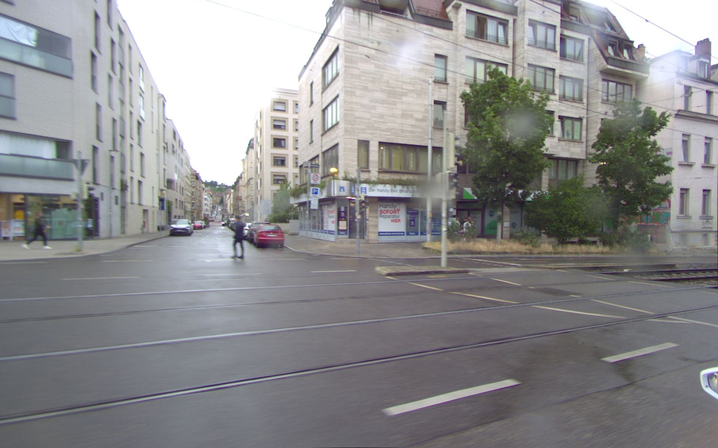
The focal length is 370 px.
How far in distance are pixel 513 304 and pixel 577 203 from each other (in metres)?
19.5

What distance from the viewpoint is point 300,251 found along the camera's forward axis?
20.7 meters

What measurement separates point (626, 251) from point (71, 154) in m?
36.4

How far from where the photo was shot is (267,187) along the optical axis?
5738cm

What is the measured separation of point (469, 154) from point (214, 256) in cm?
1589

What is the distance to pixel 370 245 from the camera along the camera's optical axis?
76.3ft

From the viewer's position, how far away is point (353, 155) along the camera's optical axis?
2389 centimetres

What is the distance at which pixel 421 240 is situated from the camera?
85.3 feet

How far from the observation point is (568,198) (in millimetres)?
22507

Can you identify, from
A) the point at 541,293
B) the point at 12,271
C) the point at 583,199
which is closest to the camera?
the point at 541,293

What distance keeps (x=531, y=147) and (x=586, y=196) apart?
23.8ft

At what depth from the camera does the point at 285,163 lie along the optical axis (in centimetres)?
5831

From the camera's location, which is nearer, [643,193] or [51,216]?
[643,193]

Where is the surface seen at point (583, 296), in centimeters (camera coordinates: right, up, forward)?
(504, -152, 837)

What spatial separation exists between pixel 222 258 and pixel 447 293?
35.3 ft

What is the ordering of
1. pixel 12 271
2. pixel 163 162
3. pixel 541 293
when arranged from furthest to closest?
pixel 163 162, pixel 12 271, pixel 541 293

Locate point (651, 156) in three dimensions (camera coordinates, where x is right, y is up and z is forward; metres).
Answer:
(20.85, 4.87, 26.47)

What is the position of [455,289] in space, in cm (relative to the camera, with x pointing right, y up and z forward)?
(228, -146, 894)

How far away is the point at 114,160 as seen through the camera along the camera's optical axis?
93.2 ft

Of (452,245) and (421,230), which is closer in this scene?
(452,245)

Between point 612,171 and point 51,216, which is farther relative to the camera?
point 51,216

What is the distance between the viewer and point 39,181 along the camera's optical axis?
802 inches

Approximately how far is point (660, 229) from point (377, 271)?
31.1 meters
